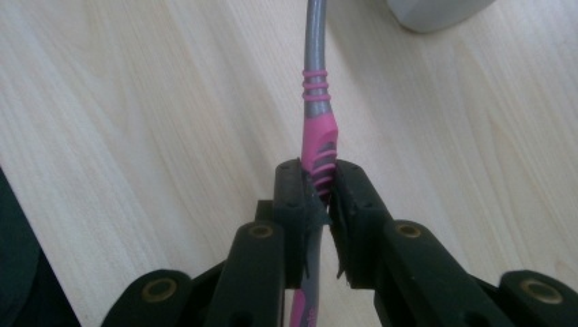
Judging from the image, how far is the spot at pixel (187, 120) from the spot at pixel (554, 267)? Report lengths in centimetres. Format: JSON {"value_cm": 23.6}
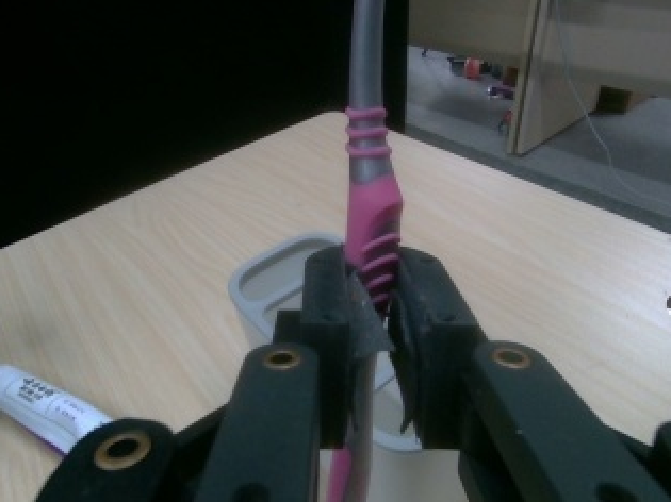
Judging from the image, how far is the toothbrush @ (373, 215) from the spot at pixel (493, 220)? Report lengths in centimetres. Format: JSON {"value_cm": 40.8}
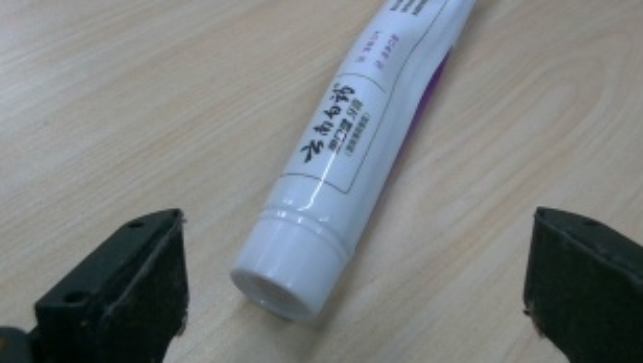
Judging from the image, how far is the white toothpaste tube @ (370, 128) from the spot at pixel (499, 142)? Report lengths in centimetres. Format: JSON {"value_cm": 6.6}
